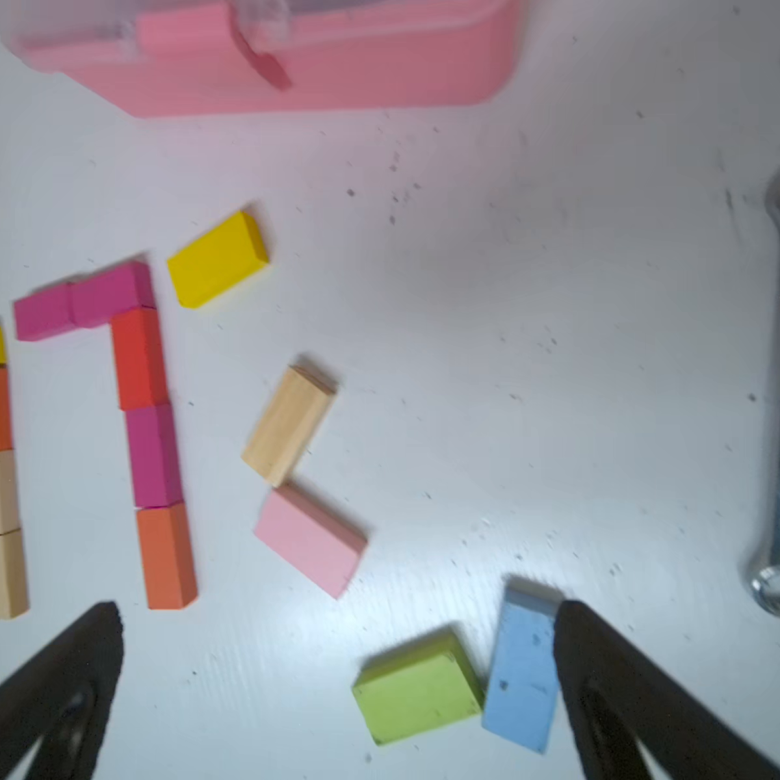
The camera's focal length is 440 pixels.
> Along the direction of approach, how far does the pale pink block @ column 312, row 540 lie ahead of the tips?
11.8 cm
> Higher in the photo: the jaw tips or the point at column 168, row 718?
the jaw tips
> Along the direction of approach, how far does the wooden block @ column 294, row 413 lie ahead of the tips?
14.8 cm
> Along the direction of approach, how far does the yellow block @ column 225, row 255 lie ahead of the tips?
19.8 cm
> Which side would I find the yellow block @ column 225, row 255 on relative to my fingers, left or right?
left
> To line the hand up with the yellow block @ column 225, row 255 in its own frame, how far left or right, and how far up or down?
6.3 cm left / 3.7 cm up
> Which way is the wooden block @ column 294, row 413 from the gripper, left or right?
left
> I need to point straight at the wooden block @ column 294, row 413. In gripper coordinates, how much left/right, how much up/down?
2.1 cm left / 3.4 cm down
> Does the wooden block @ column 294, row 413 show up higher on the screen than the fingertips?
yes
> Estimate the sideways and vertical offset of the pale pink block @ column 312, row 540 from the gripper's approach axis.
1.1 cm left / 9.2 cm down
